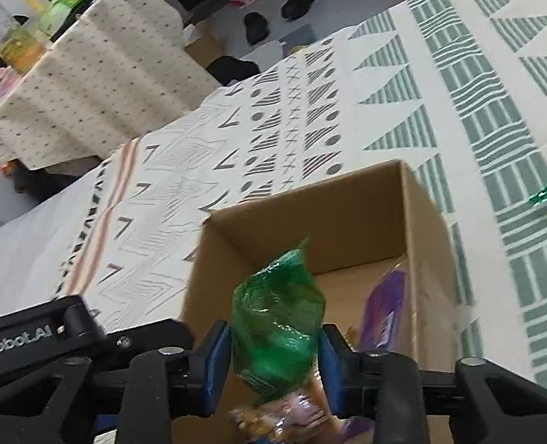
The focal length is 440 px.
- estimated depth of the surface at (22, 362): 0.11 m
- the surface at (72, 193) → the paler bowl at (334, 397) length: no paler bowl in view
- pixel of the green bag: (275, 316)
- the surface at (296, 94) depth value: 0.59 m
